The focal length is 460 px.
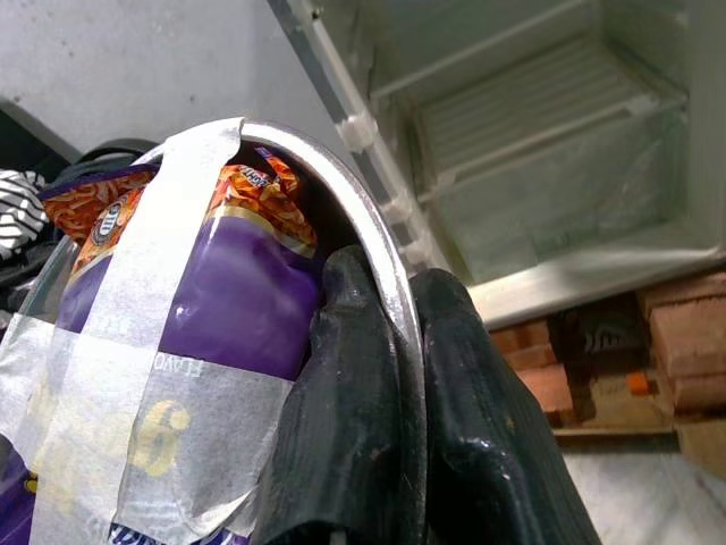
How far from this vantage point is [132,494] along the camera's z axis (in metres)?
0.088

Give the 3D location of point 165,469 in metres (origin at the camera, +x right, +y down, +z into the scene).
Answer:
(-0.038, 0.039, 0.087)

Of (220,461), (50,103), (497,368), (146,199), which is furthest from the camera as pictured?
(50,103)

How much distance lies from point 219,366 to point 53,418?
0.151ft

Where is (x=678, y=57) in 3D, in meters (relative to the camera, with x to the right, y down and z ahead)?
(0.395, -0.259, 0.565)

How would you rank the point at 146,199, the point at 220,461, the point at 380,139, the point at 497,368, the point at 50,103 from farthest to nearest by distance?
the point at 50,103 > the point at 380,139 > the point at 146,199 > the point at 220,461 > the point at 497,368

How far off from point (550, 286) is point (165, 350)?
2.409 feet

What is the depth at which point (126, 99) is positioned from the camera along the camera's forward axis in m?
1.019

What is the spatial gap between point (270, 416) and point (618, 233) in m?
0.786

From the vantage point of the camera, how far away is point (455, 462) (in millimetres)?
58

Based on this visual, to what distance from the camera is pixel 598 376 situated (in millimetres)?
836

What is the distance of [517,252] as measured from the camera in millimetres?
769

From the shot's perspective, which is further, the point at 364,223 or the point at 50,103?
the point at 50,103

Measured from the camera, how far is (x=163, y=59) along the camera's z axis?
951 millimetres

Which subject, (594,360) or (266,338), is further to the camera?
(594,360)

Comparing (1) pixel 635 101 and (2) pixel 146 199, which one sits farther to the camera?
(1) pixel 635 101

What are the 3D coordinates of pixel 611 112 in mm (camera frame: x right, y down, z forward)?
(330, -201, 597)

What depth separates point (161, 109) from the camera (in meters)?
1.026

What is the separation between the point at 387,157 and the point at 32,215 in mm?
705

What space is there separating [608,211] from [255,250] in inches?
29.43

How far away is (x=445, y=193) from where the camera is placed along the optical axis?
2.246 feet

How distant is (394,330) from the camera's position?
0.242ft

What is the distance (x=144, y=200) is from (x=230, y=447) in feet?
0.222
